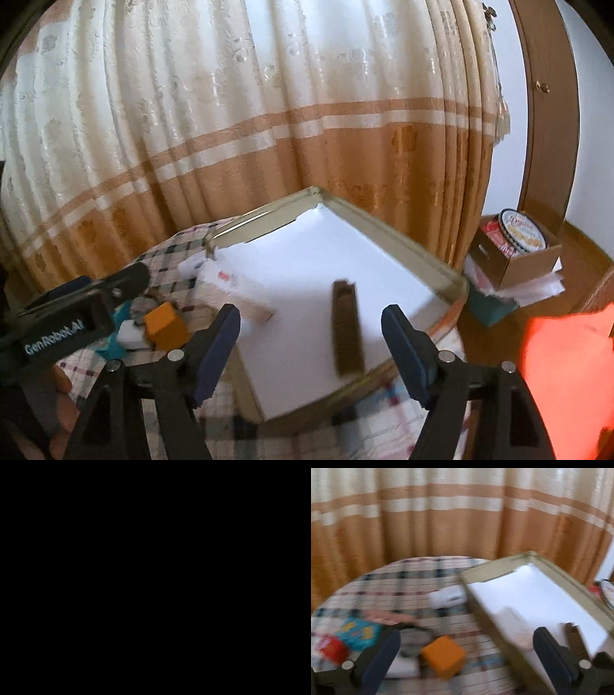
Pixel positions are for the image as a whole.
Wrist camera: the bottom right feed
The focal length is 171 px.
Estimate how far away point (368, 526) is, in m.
0.382
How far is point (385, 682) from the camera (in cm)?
17.9
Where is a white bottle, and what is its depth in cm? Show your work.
Position in the image: (447, 597)
Edges: (444, 587), (450, 607)
Span in pixels = √((450 − 444)² + (607 − 587)²) = 21 px
Real span ≈ 3.6 cm
Depth = focal length × real span / span in pixels = 171 × 3.6 / 21 = 29.3 cm
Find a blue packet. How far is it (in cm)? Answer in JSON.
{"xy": [362, 633], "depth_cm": 20.2}
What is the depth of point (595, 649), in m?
0.210
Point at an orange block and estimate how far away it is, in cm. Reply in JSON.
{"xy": [443, 656], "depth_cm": 18.6}
